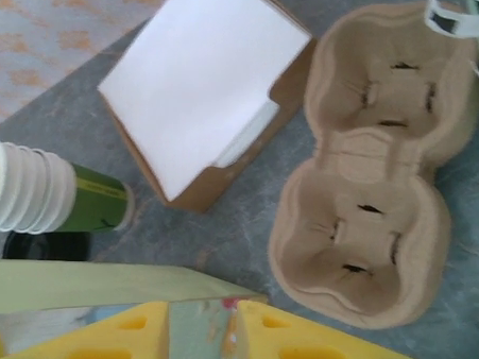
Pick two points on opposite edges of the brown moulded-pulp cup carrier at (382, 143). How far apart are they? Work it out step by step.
True size ≈ 20.9 cm
Endpoints: (341, 320), (416, 3)
Size in pixels = √((416 − 341)² + (320 − 3)²) = 326 px
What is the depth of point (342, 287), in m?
0.271
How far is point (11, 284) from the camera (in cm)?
23.4
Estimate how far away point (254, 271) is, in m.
0.389
